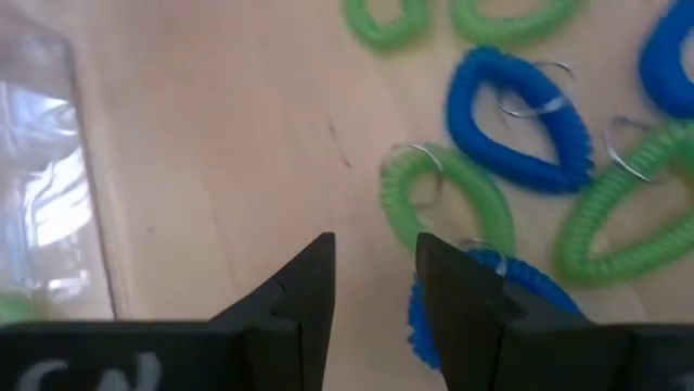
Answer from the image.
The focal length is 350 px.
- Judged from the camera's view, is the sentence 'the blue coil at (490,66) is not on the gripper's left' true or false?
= true
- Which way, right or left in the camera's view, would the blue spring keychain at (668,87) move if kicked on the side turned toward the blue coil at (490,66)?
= right
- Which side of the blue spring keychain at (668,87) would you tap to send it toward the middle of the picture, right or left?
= right
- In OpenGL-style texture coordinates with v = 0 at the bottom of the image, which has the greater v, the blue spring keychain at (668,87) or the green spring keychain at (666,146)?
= the blue spring keychain
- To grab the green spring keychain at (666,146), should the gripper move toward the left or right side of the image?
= right
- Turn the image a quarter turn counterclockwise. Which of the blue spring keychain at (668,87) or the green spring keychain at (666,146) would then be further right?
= the green spring keychain
